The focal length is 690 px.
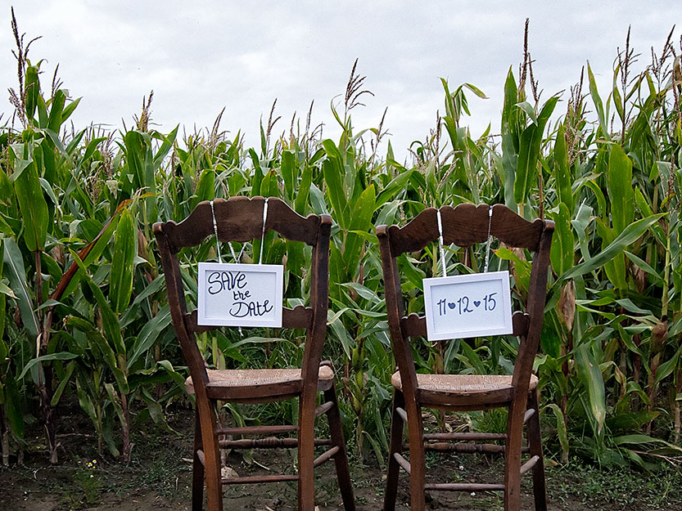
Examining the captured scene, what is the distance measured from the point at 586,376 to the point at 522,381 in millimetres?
743

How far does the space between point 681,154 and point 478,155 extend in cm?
94

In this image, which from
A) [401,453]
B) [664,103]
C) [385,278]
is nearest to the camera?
[385,278]

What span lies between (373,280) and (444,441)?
0.81 m

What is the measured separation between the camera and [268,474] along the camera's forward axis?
3.10m

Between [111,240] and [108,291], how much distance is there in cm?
25

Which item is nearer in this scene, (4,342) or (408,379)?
(408,379)

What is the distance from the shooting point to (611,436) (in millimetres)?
3081

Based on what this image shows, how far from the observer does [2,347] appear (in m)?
2.91

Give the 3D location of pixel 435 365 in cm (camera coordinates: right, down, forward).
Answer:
(43, 51, 315)

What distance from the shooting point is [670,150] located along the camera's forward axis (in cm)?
356

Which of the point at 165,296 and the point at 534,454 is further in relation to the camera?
the point at 165,296

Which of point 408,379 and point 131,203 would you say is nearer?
point 408,379

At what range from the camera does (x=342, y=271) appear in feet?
10.2

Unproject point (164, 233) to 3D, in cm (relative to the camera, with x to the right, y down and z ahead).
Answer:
(-56, -7, 221)

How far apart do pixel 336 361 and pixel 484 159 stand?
1.34 m

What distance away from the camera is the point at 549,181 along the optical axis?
3.70 metres

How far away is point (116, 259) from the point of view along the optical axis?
2881 mm

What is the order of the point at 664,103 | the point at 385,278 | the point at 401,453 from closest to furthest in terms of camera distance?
1. the point at 385,278
2. the point at 401,453
3. the point at 664,103

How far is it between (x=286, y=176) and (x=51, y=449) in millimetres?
1596

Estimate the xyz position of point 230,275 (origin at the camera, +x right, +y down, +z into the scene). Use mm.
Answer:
(-347, 62, 2196)

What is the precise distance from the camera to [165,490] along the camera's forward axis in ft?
9.57

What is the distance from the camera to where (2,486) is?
9.45 feet
